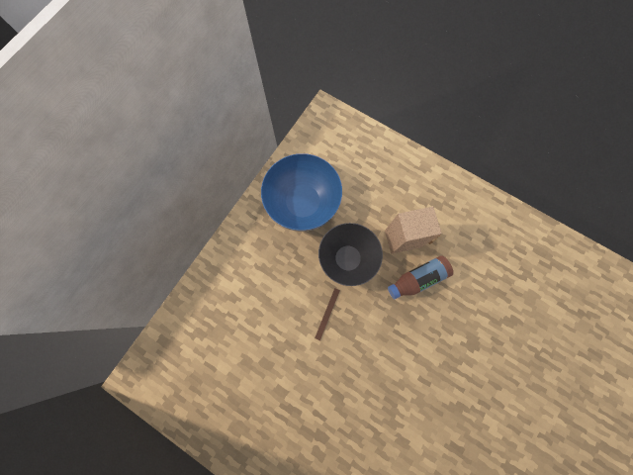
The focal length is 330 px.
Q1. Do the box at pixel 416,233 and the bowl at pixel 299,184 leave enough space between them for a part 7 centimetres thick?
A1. yep

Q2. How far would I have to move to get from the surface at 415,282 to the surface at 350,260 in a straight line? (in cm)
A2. 15 centimetres

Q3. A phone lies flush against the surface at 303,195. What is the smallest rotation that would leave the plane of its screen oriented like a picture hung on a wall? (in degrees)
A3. 90 degrees

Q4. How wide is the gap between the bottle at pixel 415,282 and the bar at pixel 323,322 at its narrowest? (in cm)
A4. 10 centimetres

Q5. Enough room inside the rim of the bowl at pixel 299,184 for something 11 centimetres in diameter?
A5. yep

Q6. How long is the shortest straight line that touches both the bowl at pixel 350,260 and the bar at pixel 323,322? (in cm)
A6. 4 centimetres

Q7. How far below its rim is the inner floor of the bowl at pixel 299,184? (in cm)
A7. 6 centimetres

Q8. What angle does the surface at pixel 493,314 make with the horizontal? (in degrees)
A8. 0 degrees

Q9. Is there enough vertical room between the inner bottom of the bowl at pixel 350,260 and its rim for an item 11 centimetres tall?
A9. nope

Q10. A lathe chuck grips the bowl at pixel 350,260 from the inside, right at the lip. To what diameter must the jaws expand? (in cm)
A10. 13 centimetres

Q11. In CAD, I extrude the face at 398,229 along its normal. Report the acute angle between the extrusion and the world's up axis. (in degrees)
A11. 89 degrees

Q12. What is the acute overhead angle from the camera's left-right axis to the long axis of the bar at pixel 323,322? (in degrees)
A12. 67 degrees

